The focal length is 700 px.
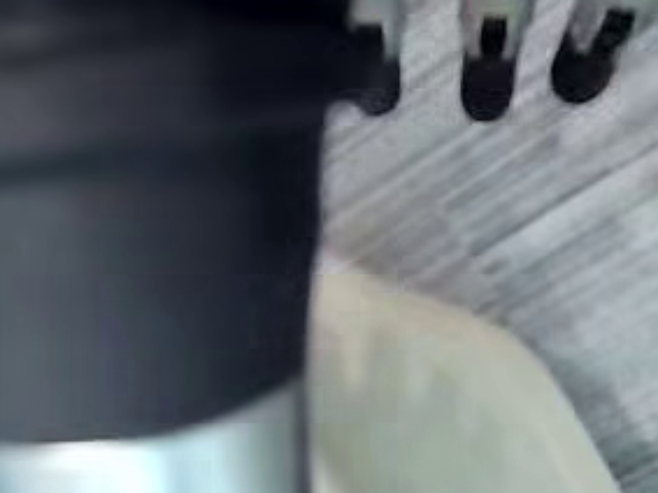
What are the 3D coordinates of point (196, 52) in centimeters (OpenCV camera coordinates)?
(-0.9, -1.3, 4.7)

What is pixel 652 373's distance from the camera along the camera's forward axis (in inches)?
21.16

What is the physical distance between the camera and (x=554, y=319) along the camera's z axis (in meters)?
0.578

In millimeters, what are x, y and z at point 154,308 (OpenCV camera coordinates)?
(-12, 4, 50)

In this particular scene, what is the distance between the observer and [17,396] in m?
0.053

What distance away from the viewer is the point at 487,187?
2.052ft

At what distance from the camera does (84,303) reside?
0.160 feet

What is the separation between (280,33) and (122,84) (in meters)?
0.012

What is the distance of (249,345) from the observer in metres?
0.056

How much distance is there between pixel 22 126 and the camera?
0.145 ft

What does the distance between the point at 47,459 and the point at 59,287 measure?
1.5cm

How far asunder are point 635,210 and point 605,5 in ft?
1.518

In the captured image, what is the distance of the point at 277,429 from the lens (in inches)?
2.44

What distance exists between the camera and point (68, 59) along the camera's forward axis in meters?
0.045

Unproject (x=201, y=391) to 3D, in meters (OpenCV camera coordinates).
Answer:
(-0.010, 0.011, 0.055)

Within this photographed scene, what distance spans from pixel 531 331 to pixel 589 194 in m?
0.127
